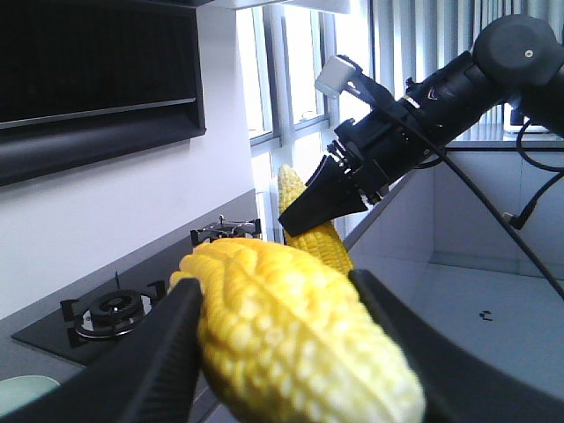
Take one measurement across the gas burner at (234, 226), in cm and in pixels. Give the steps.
Real size ≈ 19.3 cm
Edge pixels: (190, 233), (260, 223)
Size in pixels = √((260 - 190)² + (233 - 223)²) = 71 px
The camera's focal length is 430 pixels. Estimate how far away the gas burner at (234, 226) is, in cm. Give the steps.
Distance = focal length · real size / size in pixels = 430 · 19.3 / 71 = 116.9 cm
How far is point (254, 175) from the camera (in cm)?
177.3
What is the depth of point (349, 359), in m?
0.066
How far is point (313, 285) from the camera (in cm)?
8.7
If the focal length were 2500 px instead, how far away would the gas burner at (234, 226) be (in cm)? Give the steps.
Distance = focal length · real size / size in pixels = 2500 · 19.3 / 71 = 679.6 cm
